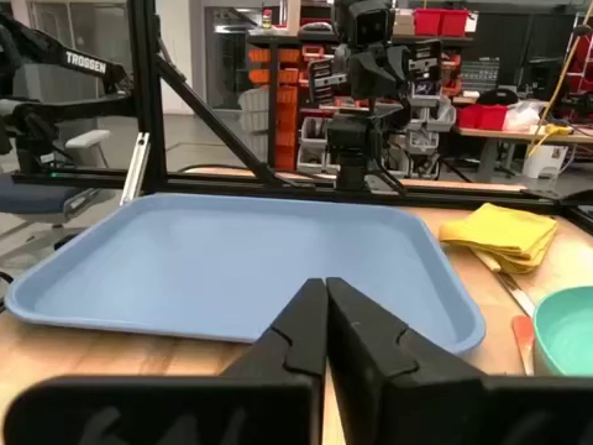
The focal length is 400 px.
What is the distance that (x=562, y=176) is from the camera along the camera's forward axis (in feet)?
14.42

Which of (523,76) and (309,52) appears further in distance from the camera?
(523,76)

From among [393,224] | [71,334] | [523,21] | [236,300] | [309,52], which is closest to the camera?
[71,334]

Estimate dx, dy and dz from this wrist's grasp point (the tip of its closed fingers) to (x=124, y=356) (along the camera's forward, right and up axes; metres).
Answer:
(0.217, -0.151, -0.093)

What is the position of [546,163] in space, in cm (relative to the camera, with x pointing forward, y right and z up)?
(433.2, 267.5, 62.8)

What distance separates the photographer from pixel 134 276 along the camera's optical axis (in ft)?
1.46

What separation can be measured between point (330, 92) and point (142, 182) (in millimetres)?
375

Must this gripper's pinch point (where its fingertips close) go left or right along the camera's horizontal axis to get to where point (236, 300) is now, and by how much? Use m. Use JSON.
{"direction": "left", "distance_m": 0.069}

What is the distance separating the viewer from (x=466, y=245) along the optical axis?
52.1 cm

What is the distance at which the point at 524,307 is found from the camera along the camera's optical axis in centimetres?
42.6

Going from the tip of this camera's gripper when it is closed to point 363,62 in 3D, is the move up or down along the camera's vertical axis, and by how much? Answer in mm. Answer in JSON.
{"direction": "up", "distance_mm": 225}

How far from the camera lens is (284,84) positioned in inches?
100.53

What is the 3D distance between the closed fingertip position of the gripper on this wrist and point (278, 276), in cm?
35.7

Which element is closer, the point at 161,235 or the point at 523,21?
the point at 161,235

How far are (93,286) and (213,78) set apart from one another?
5.10 metres

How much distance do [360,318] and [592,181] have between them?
16.845 feet

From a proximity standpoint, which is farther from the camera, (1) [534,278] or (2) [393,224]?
(2) [393,224]

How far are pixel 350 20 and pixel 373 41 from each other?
46 millimetres

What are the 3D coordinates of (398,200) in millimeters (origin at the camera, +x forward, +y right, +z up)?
(711, 179, 38)

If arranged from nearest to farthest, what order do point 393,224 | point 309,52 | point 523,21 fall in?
point 393,224, point 309,52, point 523,21

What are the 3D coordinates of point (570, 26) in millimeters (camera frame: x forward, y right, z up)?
(4303, 2901, 2079)

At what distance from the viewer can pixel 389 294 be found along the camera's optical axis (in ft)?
1.43

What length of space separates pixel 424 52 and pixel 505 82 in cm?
478.9

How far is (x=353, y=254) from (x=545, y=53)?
5066 millimetres

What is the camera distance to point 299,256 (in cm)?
51.2

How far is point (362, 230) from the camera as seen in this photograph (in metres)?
0.60

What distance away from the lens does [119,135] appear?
6.665 ft
